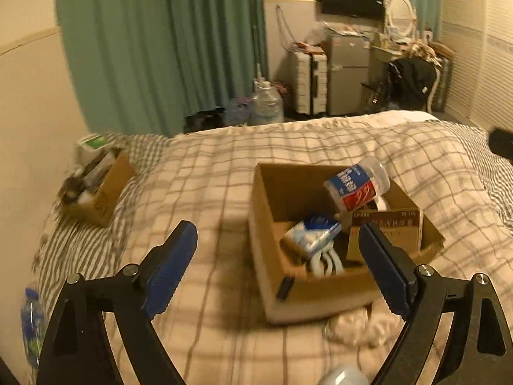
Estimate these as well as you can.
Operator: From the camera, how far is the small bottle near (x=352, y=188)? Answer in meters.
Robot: 0.299
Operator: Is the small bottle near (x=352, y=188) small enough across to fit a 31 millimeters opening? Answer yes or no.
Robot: No.
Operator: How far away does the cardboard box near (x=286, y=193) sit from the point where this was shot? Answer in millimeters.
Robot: 337
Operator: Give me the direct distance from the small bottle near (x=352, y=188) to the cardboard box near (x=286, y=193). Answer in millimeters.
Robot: 97
